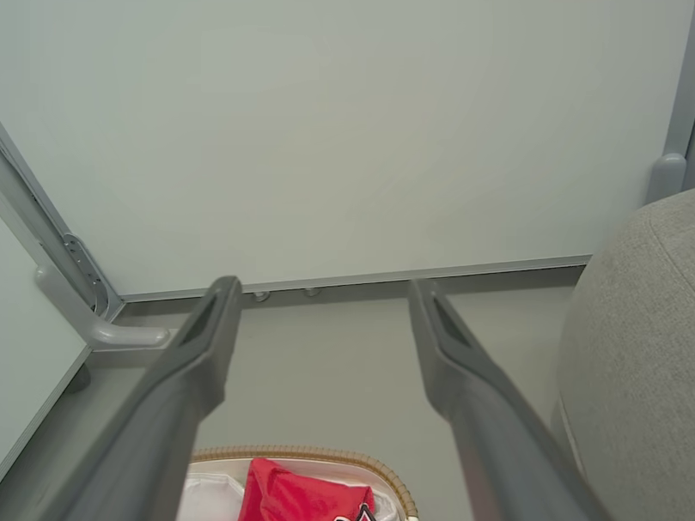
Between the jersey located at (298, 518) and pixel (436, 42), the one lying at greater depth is pixel (436, 42).
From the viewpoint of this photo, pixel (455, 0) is 49.8 cm away.
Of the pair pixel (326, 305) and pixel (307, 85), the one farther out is pixel (326, 305).
